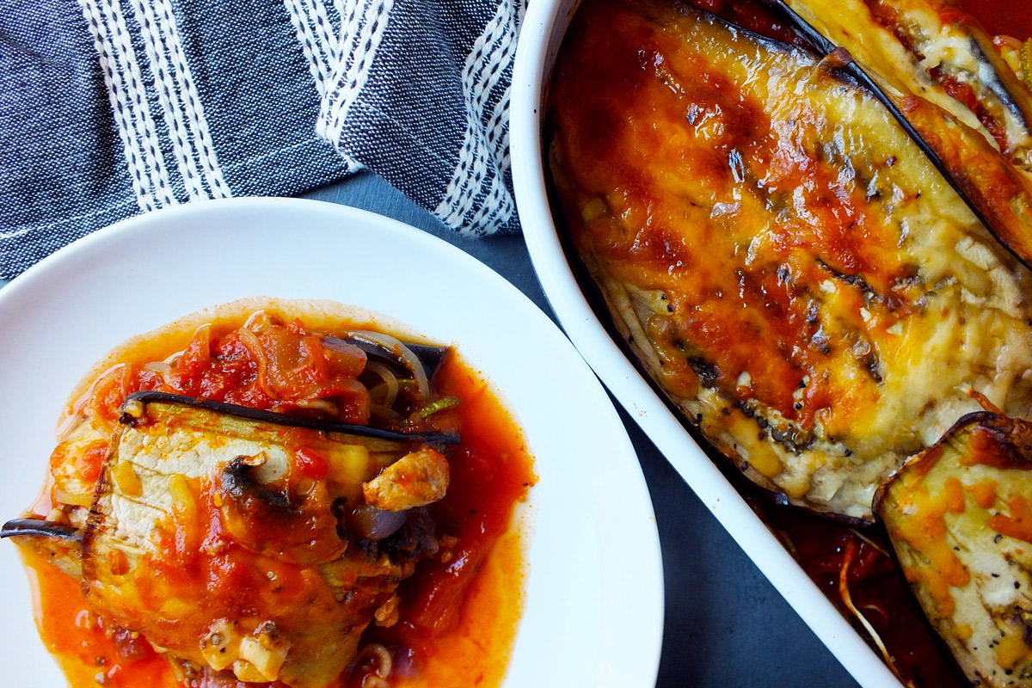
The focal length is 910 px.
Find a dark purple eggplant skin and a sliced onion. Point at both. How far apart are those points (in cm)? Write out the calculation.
Dark purple eggplant skin: pixel (279, 418), depth ≈ 28.3 cm
Sliced onion: pixel (402, 356), depth ≈ 32.5 cm
Offset in the image plane ≈ 3.7 cm
Depth offset = 32.5 − 28.3 = 4.2 cm
Total distance = √(offset in the image plane² + depth offset²) = √(3.7² + 4.2²) = 5.6 cm
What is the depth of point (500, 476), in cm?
32.8
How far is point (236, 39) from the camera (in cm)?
33.8
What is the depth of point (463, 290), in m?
0.319
